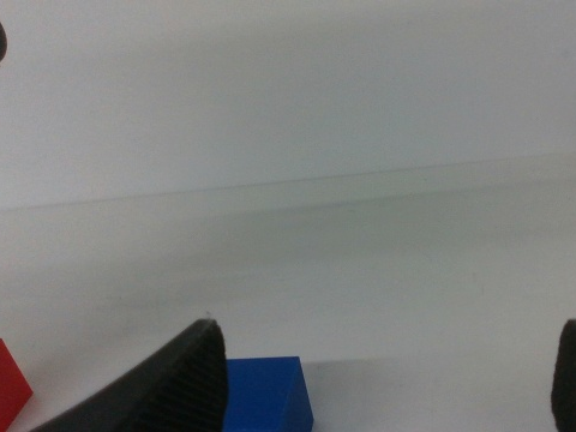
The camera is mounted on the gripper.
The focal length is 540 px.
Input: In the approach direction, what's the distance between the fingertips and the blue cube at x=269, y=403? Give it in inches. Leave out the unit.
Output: 4.9
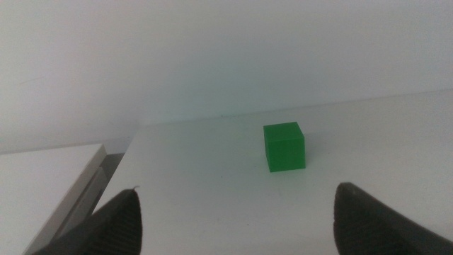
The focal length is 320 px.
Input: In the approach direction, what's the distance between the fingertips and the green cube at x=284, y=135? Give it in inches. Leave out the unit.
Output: 12.4
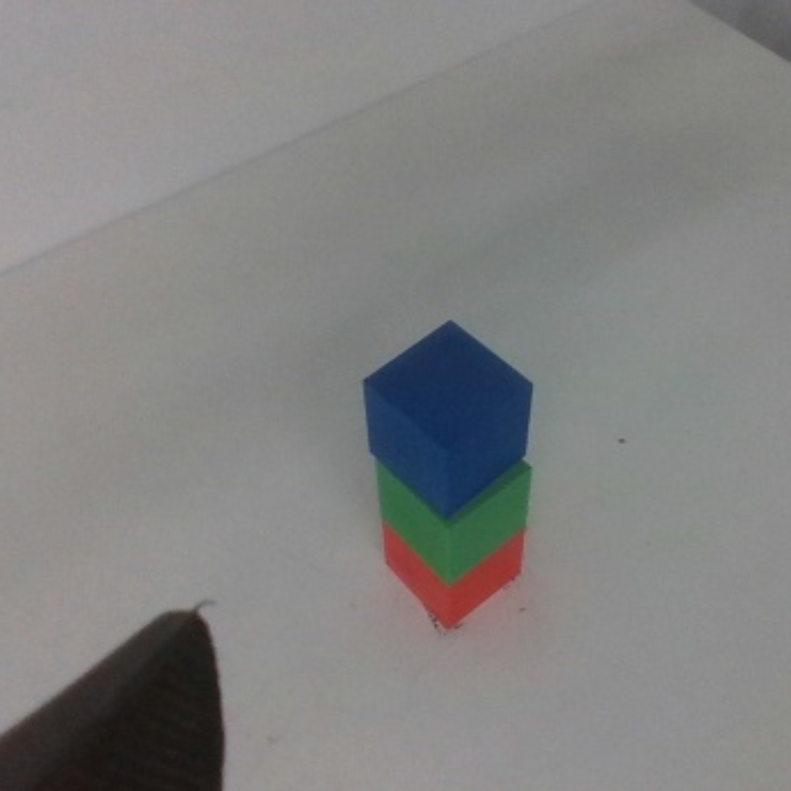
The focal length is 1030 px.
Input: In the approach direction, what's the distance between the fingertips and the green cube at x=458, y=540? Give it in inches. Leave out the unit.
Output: 11.7
